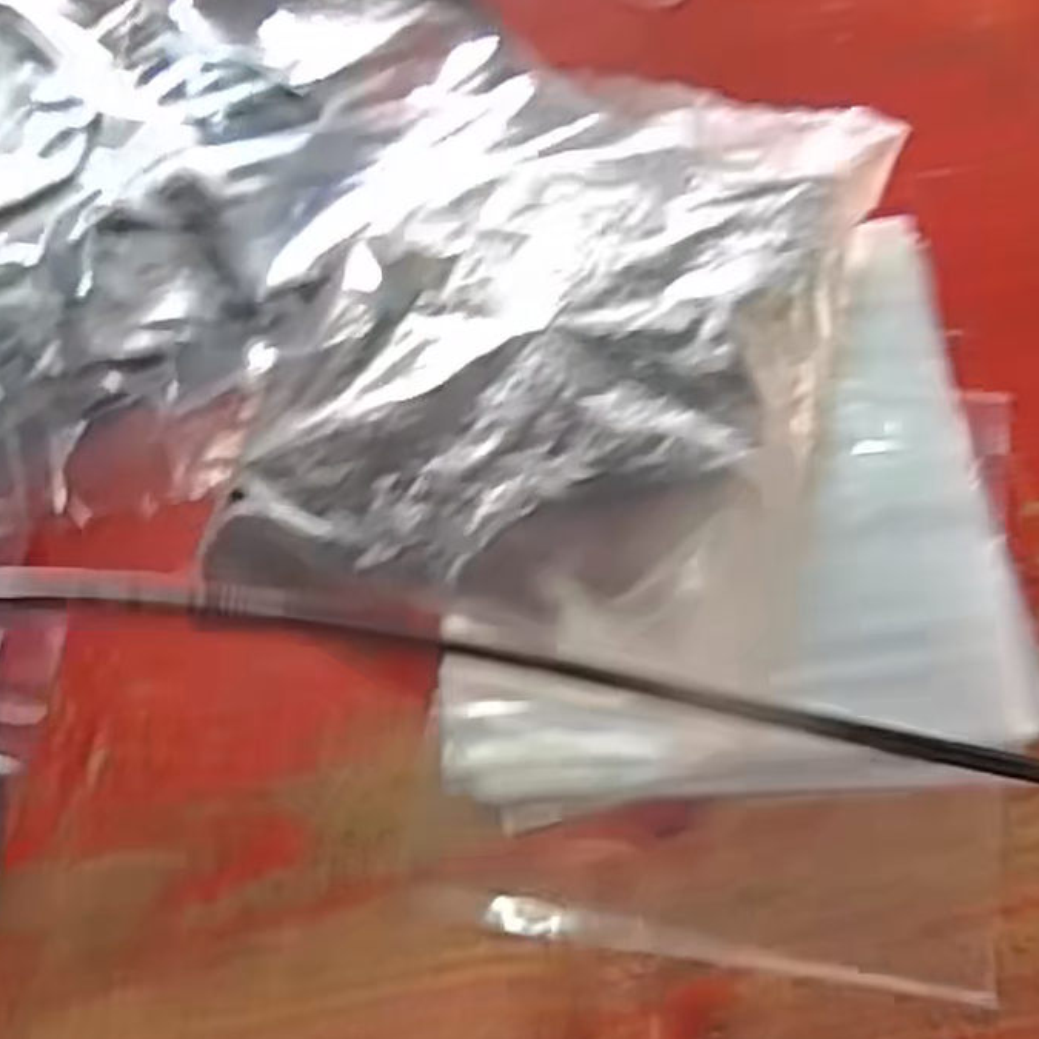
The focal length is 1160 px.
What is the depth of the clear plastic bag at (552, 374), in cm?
59.9
